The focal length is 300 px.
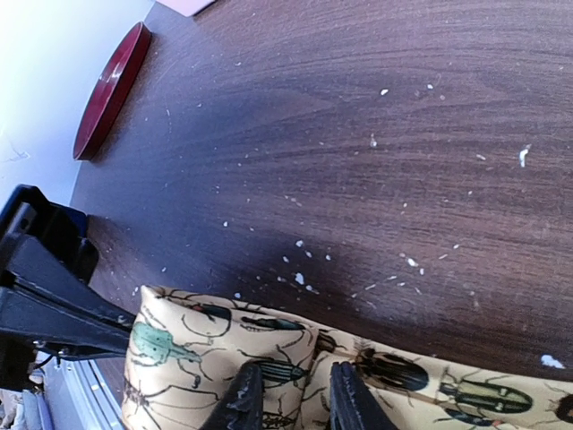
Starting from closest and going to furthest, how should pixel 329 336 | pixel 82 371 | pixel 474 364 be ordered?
pixel 474 364
pixel 329 336
pixel 82 371

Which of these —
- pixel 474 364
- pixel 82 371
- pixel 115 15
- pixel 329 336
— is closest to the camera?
pixel 474 364

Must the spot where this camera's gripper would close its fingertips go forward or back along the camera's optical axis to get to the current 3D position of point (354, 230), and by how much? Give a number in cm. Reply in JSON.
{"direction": "forward", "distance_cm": 2.7}

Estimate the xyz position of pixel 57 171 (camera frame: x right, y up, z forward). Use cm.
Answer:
(-52.7, 9.4, 54.4)

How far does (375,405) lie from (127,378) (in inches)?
3.12

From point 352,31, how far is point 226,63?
117 mm

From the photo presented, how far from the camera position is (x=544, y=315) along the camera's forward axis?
68 millimetres

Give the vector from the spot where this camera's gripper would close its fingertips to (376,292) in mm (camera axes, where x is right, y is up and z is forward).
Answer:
(30, 25, 15)

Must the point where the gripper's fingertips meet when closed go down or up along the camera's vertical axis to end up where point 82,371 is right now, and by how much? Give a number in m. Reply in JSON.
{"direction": "down", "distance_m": 0.153}

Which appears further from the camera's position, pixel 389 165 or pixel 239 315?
pixel 389 165

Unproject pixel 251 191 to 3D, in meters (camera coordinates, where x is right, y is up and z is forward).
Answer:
(-0.021, 0.012, 0.163)

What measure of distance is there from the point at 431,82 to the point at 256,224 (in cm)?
10.7

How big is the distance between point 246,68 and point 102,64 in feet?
2.04

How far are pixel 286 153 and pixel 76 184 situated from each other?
1.885 ft

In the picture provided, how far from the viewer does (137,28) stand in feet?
1.54

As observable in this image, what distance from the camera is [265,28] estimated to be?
0.661ft

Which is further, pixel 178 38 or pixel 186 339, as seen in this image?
pixel 178 38

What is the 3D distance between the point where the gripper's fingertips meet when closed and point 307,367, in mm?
6

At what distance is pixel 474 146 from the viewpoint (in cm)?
9.5

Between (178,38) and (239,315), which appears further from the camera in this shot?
(178,38)

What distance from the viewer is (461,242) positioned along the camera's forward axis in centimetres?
9.2

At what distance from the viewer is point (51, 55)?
47.5cm

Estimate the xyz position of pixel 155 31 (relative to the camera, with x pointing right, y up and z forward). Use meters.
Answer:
(-0.241, 0.323, 0.440)

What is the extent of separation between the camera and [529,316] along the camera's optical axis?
7.1 centimetres

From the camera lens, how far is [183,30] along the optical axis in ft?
1.07

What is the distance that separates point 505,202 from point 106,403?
37.0 centimetres

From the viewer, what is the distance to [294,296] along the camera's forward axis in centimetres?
13.0
